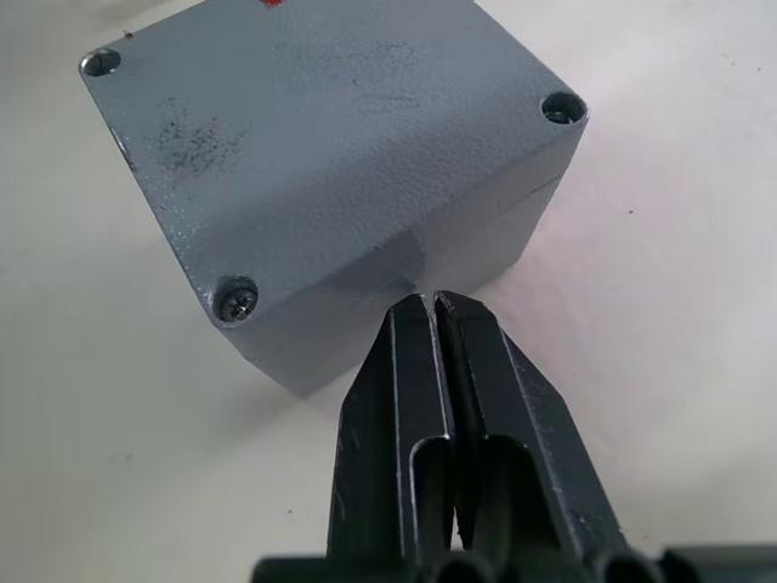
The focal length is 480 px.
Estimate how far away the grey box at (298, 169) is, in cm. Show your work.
True size ≈ 7.1 cm
Edge pixels: (168, 238), (526, 50)
Size in the image = sqrt((526 - 168)^2 + (238 - 50)^2) = 404 px
Distance from the camera = focal length * true size / size in the image = 480 * 7.1 / 404 = 8.4 cm
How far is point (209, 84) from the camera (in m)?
0.090
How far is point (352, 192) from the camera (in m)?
0.078
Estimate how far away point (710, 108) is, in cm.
15.2
